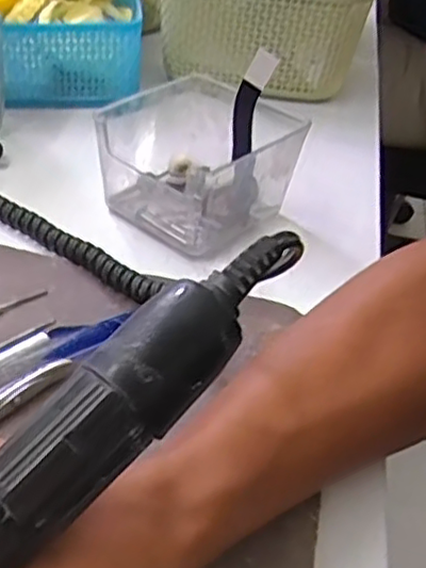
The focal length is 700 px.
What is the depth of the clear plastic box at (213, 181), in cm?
43.4
